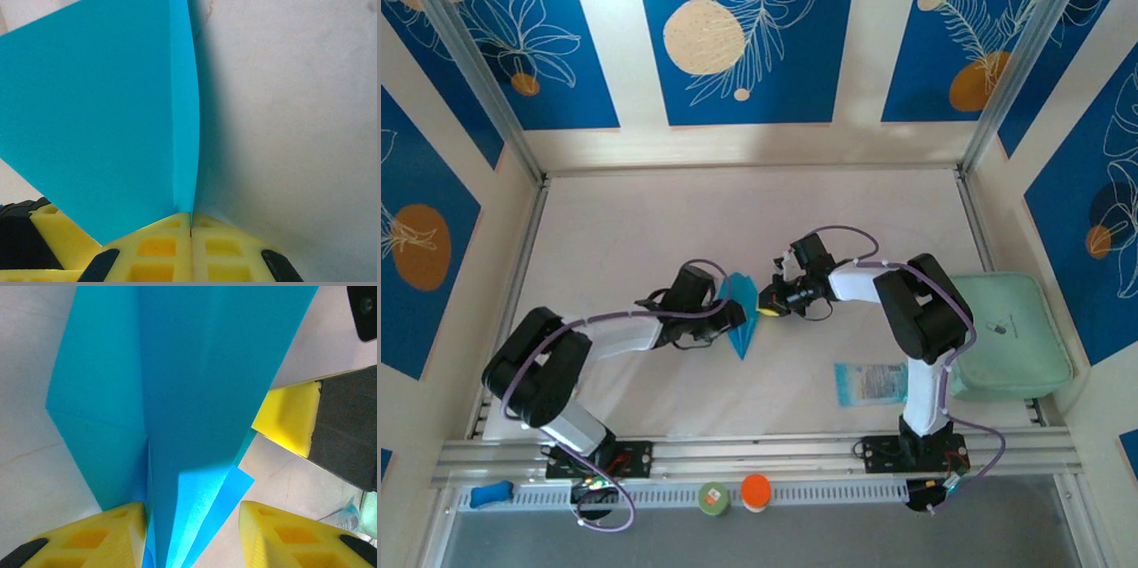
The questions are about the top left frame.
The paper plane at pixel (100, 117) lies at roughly 0.090 metres from the camera.
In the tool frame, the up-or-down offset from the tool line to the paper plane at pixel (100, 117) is 0.040 metres up.
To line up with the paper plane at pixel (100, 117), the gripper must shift left.
